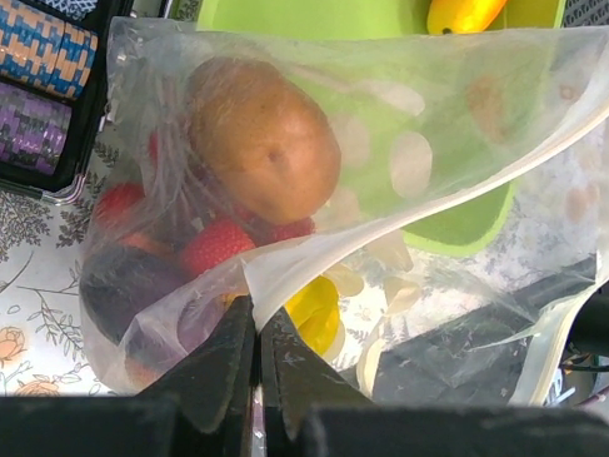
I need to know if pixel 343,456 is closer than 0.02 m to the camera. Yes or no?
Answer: no
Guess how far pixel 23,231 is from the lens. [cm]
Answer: 30.2
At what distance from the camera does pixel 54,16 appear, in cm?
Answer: 27.7
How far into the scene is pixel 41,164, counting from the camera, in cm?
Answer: 27.3
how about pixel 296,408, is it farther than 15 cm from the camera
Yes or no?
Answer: no
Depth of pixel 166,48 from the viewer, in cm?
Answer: 26.6
